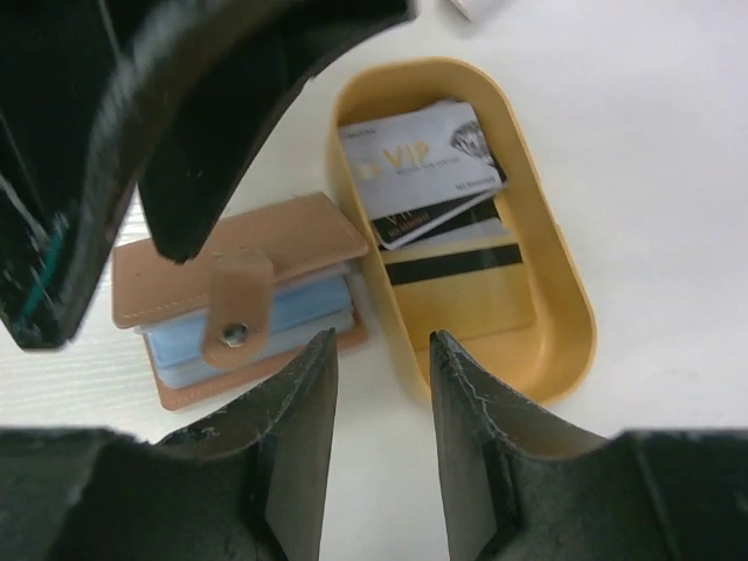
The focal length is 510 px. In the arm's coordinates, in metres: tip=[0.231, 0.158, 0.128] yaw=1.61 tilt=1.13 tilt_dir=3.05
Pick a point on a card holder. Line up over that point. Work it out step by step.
Card holder: at (292, 254)
Spot straight below the gripper: (325, 364)
Offset right in the picture ≈ -0.022 m
Offset up in the picture ≈ 0.043 m
Picture right, in the arm's axes = (cos(yaw), sin(yaw)) = (cos(1.61), sin(1.61)) = (-0.039, 0.999)
Picture up, in the arm's axes = (-sin(yaw), cos(yaw)) = (-0.999, -0.039)
Move = offset right × picture right + offset up × picture up = -0.022 × (-0.039, 0.999) + 0.043 × (-0.999, -0.039) = (-0.042, -0.024) m
Goal = tip + move = (0.231, 0.158) + (-0.042, -0.024) = (0.189, 0.134) m
Length of the move = √((-0.042)² + (-0.024)²) = 0.048 m
Lined up before moving (within 0.02 m)? 0.048 ≥ 0.02, so no
